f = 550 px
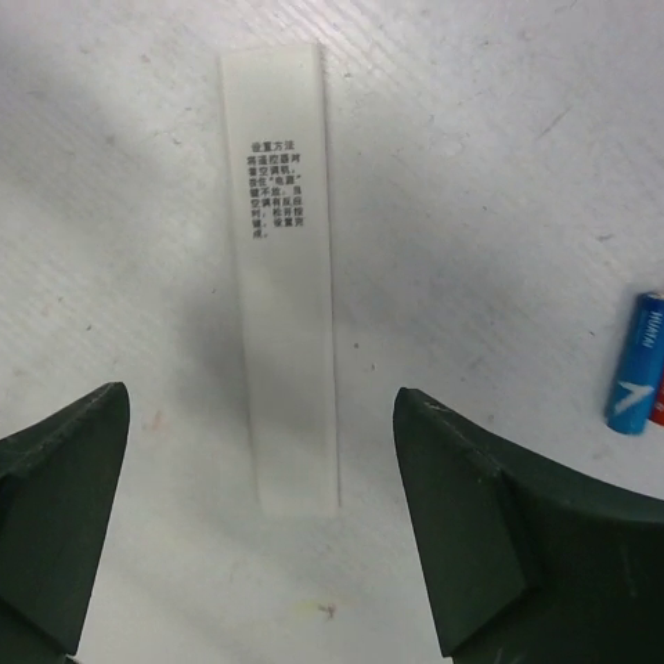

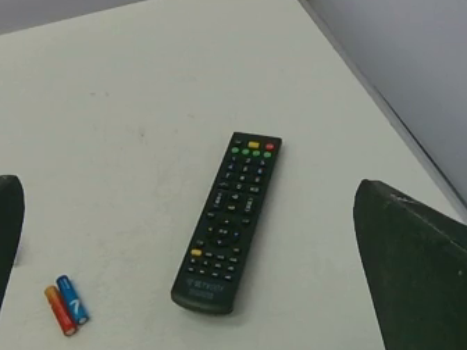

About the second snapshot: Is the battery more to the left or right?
left
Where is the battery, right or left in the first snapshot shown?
right
